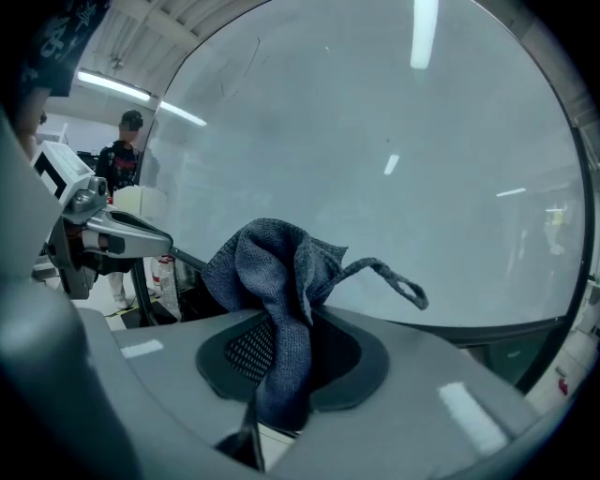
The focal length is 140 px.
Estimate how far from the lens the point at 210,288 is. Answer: 10.0 centimetres.
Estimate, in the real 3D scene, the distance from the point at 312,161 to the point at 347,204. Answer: 12.1 centimetres.
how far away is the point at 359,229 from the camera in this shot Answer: 27.0 centimetres.
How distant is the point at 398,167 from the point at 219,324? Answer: 36.0 centimetres.
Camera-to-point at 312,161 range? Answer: 28.8 centimetres.
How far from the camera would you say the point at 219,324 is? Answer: 6.4 centimetres.
